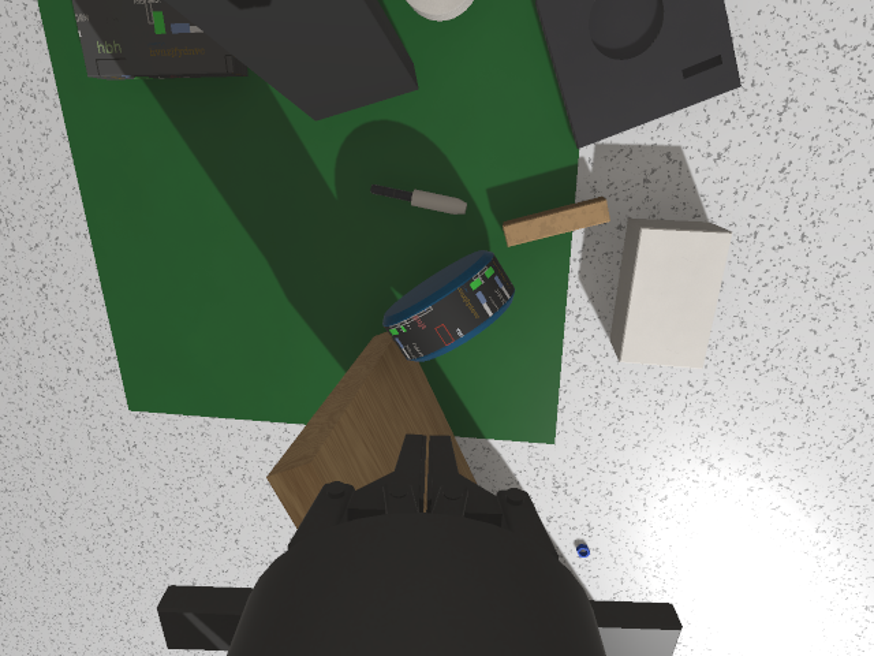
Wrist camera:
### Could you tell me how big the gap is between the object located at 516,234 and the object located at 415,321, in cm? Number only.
1.2

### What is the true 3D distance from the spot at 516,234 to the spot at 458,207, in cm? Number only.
4.4

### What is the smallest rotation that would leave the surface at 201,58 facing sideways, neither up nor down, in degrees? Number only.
90

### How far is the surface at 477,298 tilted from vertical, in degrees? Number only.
52

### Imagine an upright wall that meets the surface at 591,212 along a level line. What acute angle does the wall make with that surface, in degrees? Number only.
89

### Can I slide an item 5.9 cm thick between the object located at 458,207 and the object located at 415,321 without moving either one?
No.

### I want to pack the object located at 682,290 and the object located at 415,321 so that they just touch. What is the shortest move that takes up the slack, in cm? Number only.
7.1

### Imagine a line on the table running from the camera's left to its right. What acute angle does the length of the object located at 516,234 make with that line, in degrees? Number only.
16

